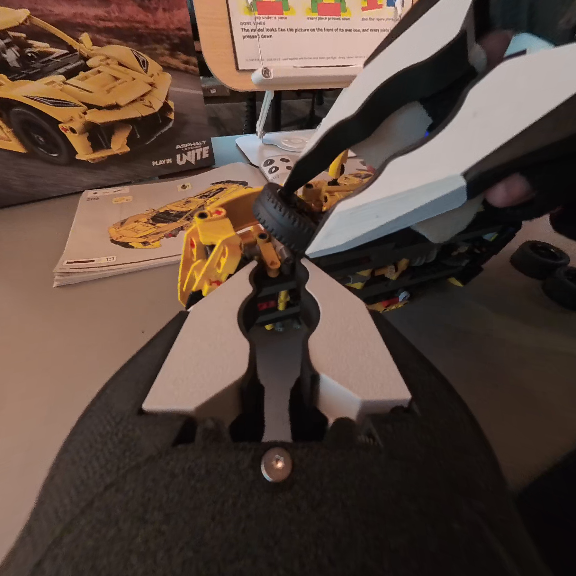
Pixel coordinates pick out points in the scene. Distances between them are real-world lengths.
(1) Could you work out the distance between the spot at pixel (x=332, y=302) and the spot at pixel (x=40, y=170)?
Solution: 44.4 cm
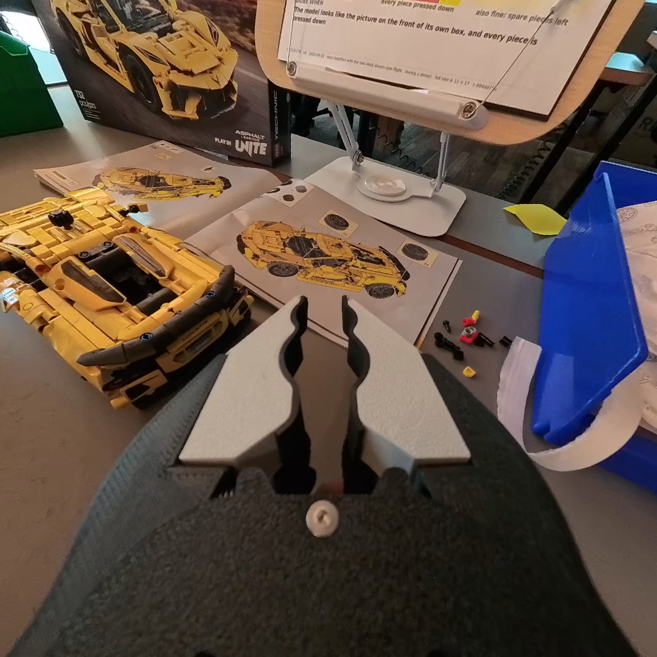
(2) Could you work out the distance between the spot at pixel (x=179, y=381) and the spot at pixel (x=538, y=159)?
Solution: 341.3 cm
